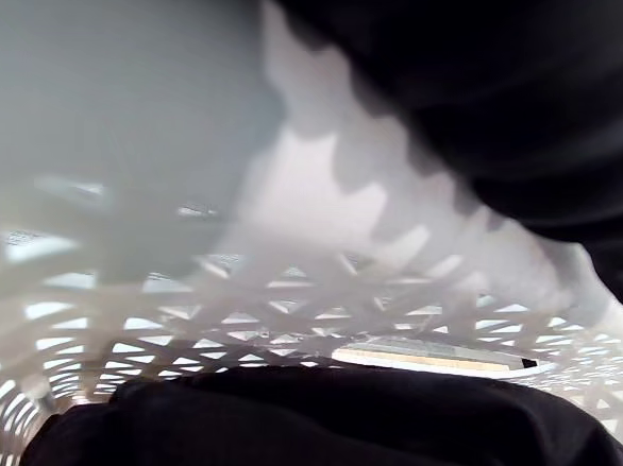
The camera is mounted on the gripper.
> Is the camera more than 13 centimetres away from the surface at (477, 263)? Yes or no?
No
> Quick one: the surface at (215, 295) or the surface at (383, 123), which is farther out from the camera?
The surface at (215, 295)
> please estimate depth for the surface at (212, 231)
Use centimeters. Round it.
6 centimetres
> From the viewpoint of this shot, is the surface at (371, 270) under 4 centimetres away? Yes or no?
No
> At what distance from the camera does the surface at (33, 271) appear in centimeters? Round it.
6 centimetres
